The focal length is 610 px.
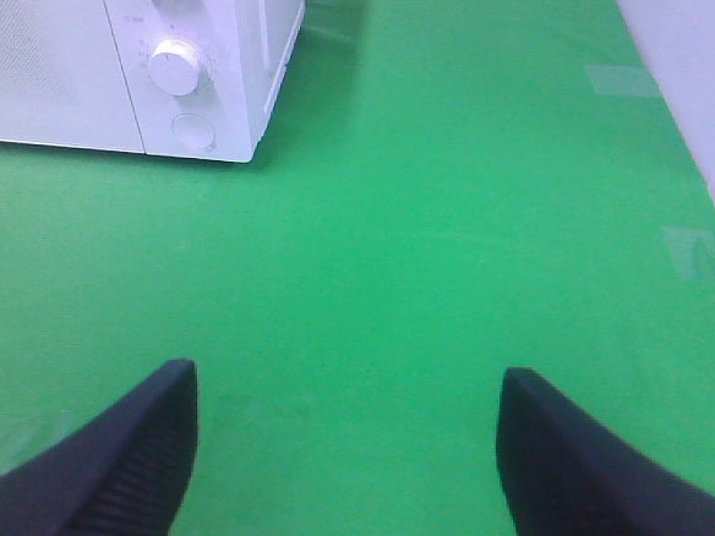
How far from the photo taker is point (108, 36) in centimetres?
43.7

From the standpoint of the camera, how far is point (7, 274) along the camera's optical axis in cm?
45.3

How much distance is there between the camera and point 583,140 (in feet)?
1.906

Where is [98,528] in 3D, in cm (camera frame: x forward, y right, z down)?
(7.3, -3.0, 3.0)

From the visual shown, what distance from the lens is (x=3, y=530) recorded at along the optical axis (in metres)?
0.064

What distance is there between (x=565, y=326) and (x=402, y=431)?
0.145 m

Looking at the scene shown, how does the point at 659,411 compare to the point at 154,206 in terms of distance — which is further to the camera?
the point at 154,206

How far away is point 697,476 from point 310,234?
0.305 meters

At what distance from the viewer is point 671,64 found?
2.063ft

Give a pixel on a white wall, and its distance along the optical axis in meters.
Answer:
[697, 50], 0.583 meters

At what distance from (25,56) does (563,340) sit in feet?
1.462

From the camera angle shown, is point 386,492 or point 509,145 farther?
point 509,145

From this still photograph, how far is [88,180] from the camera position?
0.522m

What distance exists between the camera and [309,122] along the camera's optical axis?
0.587 metres

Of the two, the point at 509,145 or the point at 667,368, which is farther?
the point at 509,145

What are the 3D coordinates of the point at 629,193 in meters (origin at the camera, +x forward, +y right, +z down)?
(0.533, 0.236, -0.064)

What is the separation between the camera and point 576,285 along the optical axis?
0.461 metres

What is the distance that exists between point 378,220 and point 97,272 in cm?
21.9
